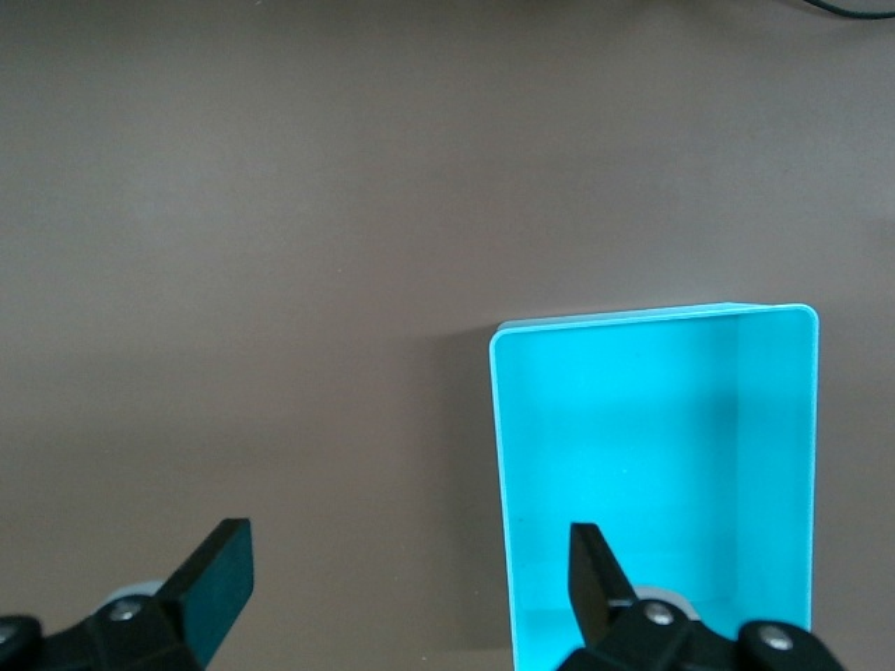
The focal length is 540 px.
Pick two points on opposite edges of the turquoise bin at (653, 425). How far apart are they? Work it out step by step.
True span ≈ 26.0 cm
Opposite edges: (502, 497), (813, 472)
Span in the image = √((813 − 502)² + (497 − 472)²) = 312 px
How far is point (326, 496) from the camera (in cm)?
53.3
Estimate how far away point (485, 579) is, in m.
0.54
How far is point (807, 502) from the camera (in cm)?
41.0
